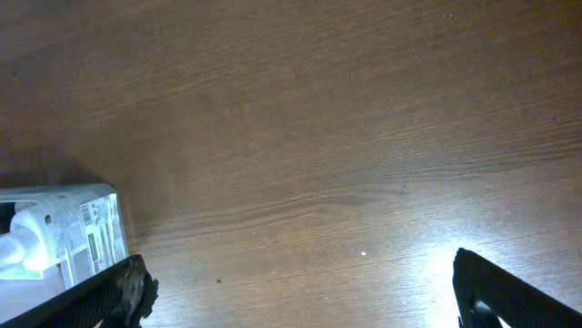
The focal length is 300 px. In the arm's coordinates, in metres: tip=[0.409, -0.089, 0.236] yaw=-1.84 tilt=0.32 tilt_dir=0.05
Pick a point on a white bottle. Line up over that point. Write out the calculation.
White bottle: at (29, 247)
Spot straight below the gripper: (311, 166)
Error right in the image ~ -0.254 m
Error up in the image ~ -0.067 m
Image right, in the arm's axes = (cos(yaw), sin(yaw)) = (cos(-1.84), sin(-1.84)) = (-0.266, -0.964)
Image up, in the arm's axes = (-sin(yaw), cos(yaw)) = (0.964, -0.266)
Move = error right * image right + error up * image up = -0.254 * (-0.266, -0.964) + (-0.067) * (0.964, -0.266) = (0.003, 0.263) m
Goal = tip + move = (0.409, -0.089) + (0.003, 0.263) = (0.412, 0.174) m
Length of the move = sqrt(0.003**2 + 0.263**2) = 0.263 m
Lined up to begin with (within 0.02 m)? 0.263 >= 0.02, so no
